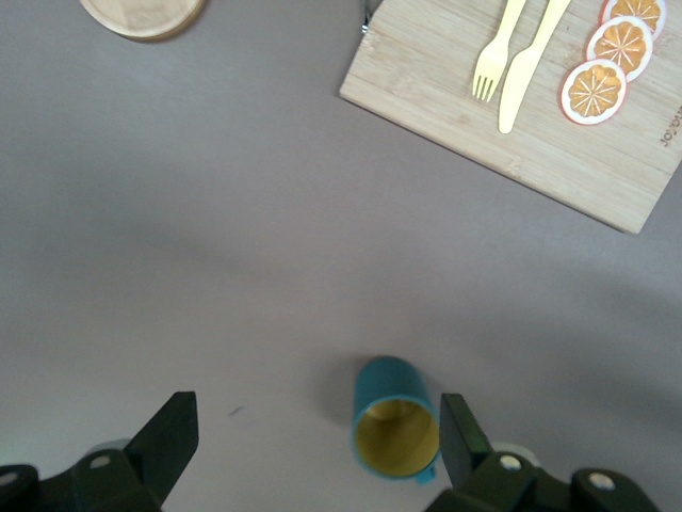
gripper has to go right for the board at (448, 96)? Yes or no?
yes
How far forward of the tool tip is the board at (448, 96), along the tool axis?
10 inches
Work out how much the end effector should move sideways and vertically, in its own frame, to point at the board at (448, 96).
4 inches to the right and 8 inches up
